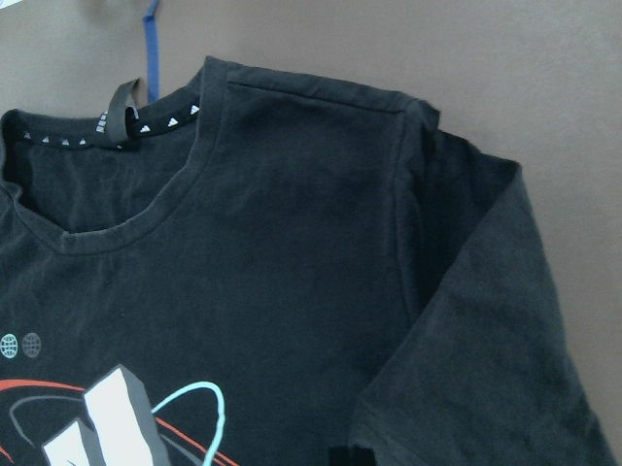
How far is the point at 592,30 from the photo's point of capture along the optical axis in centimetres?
22.6

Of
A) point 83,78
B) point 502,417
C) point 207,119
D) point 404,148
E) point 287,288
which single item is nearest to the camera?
point 502,417

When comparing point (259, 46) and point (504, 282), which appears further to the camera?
point (259, 46)

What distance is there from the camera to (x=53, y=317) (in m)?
0.32

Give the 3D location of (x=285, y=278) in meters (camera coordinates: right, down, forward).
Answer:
(-0.016, 0.027, 0.259)

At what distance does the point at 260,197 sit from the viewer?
0.27 meters

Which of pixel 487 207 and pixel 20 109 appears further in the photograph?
pixel 20 109

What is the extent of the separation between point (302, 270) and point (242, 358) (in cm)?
6.3

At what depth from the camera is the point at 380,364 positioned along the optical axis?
0.23 meters

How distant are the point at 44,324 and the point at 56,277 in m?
0.04

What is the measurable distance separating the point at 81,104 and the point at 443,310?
29.6 centimetres

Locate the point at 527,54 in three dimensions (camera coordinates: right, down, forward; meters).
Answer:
(0.113, -0.093, 0.235)

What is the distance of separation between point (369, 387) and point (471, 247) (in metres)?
0.09

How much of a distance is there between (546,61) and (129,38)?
0.28 metres

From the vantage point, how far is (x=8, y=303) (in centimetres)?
33.1

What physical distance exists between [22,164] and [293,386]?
10.71 inches

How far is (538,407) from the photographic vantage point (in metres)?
0.20

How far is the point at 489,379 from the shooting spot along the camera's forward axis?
21.1 centimetres

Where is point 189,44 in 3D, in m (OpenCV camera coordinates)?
(-0.085, -0.129, 0.309)

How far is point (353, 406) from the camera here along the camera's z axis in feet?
0.76

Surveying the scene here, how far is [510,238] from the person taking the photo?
0.22m

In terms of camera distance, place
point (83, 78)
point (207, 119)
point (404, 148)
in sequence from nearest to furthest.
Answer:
point (404, 148)
point (207, 119)
point (83, 78)

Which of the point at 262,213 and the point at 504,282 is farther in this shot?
the point at 262,213
